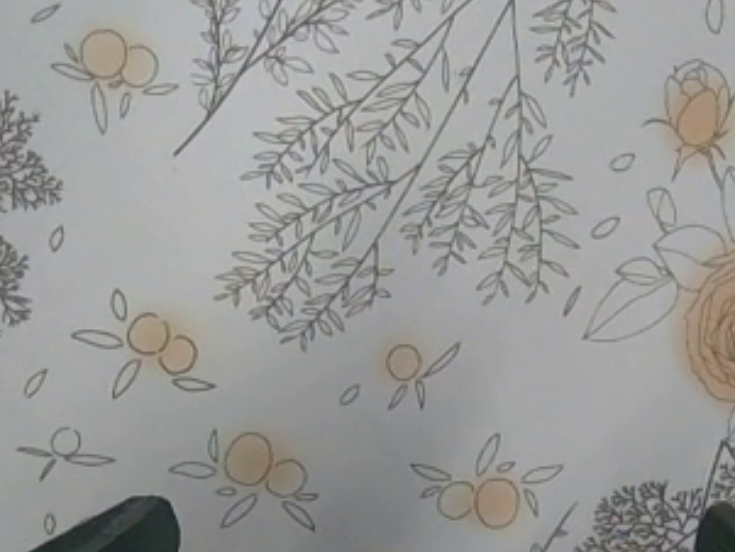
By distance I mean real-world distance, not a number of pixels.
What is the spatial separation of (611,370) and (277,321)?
81mm

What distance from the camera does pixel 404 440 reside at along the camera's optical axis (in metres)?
0.226

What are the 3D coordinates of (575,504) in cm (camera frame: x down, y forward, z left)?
(5.6, 23.0, -5.2)

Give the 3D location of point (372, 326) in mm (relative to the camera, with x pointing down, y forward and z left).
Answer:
(12, 224, -1)

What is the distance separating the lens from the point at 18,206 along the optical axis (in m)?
0.218

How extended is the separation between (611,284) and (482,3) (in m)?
0.070

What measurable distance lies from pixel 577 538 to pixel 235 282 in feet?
0.341

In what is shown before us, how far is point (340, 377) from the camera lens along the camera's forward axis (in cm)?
22.4

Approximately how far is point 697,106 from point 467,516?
0.365 feet

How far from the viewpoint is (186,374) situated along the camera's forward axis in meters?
0.222

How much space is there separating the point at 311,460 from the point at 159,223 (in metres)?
0.064

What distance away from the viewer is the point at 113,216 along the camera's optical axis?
0.219m

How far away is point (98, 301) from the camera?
0.220 m

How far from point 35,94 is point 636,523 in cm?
17.1

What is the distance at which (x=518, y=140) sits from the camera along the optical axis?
0.223 metres

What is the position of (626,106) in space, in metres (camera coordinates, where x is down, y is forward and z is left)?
(-0.039, 0.224, -0.060)

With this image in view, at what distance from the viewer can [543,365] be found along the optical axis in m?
0.227

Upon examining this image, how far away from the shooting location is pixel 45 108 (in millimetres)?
217
